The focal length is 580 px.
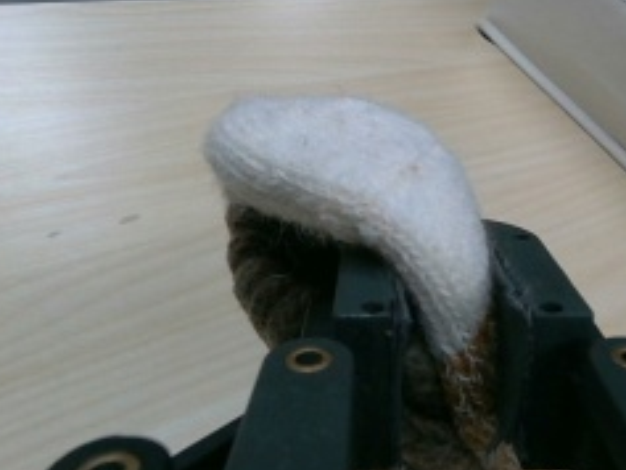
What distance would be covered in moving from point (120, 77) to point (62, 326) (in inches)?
6.84

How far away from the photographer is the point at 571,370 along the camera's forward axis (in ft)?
0.25

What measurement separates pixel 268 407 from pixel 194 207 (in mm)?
246

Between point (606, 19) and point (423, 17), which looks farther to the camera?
point (423, 17)

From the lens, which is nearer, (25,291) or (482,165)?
(25,291)

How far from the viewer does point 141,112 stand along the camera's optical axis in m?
0.34

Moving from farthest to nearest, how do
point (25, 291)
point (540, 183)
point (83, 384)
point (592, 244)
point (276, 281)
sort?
point (540, 183) > point (592, 244) > point (25, 291) > point (83, 384) > point (276, 281)

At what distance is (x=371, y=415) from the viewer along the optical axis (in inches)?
3.16

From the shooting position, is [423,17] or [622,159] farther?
[423,17]

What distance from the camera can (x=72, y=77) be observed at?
0.35 metres

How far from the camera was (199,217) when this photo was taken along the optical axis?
0.977ft

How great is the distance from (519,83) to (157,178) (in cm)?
30.4

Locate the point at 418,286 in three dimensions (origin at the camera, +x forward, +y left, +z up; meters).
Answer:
(0.091, -0.017, -0.008)

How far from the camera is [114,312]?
255 millimetres

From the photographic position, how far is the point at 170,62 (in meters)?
0.38

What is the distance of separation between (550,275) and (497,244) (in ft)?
0.06

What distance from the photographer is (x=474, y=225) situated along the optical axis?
0.10 metres

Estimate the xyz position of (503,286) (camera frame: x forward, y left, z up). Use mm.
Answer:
(88, -30, -8)

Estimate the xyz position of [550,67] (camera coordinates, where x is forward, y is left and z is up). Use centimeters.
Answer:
(45.5, -19.8, 14.0)

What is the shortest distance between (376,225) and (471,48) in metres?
0.43

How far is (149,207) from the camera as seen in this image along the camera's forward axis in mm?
297

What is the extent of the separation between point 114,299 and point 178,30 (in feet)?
0.74

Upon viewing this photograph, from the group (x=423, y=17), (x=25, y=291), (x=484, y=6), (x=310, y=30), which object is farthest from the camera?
(x=484, y=6)
